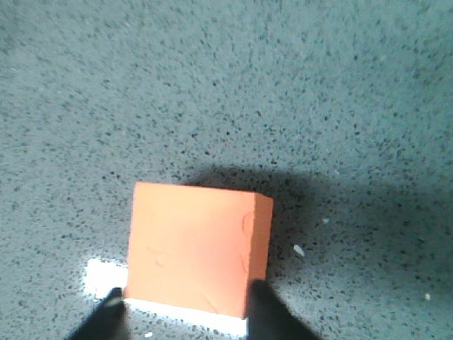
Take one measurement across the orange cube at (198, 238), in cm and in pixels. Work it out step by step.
Physical size ≈ 5.7 cm
Edges: (192, 308), (204, 187)
Apparent size = √((204 − 192)² + (308 − 187)²) = 122 px
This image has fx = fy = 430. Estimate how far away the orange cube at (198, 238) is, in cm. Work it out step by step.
Depth = focal length × physical size / apparent size = 430 × 5.7 / 122 = 20.1 cm
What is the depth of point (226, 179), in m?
0.26
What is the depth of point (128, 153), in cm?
28.2
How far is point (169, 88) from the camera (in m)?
0.28
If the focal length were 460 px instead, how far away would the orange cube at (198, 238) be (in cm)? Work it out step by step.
Depth = focal length × physical size / apparent size = 460 × 5.7 / 122 = 21.5 cm
